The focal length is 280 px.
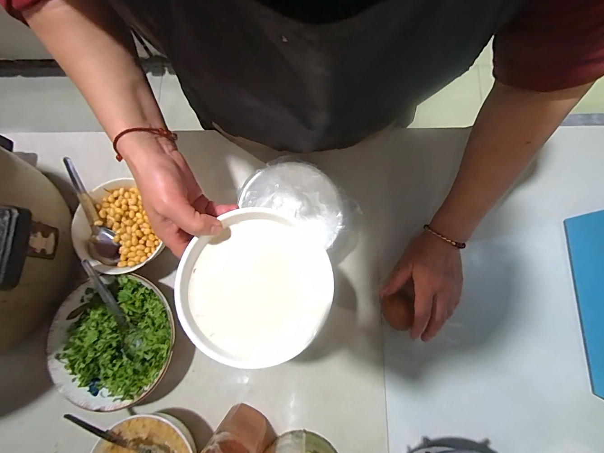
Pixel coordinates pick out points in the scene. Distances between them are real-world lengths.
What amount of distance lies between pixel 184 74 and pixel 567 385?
0.65 metres

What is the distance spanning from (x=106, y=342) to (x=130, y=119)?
0.31 m

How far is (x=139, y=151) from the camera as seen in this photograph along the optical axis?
0.27 meters

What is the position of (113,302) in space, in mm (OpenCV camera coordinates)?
(-268, 108, 403)

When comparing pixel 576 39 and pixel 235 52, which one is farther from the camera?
pixel 576 39

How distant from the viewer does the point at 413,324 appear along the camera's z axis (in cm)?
39.8

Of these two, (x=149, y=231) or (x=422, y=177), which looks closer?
(x=149, y=231)

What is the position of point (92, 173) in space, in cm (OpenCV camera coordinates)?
(-36.6, -9.2, 49.6)

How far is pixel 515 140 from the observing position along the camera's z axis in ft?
1.02

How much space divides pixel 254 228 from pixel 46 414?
17.95 inches

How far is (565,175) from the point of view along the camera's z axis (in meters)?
0.58

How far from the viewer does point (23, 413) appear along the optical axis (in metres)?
0.43

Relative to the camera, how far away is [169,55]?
221mm

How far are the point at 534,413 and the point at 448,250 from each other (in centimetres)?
28.1

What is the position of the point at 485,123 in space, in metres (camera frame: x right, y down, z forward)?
(0.217, -0.121, 0.335)

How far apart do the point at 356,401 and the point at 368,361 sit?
6.0 centimetres

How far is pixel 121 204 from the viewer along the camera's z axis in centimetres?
42.3

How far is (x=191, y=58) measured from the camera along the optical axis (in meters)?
0.22

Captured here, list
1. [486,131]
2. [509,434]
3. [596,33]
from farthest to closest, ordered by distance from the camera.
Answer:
[509,434] > [486,131] > [596,33]

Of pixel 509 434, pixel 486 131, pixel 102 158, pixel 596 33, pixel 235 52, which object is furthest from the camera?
pixel 102 158

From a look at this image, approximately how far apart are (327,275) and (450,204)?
20.6 centimetres

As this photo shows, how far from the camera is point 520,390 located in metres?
0.43

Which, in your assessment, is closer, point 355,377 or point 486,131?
point 486,131
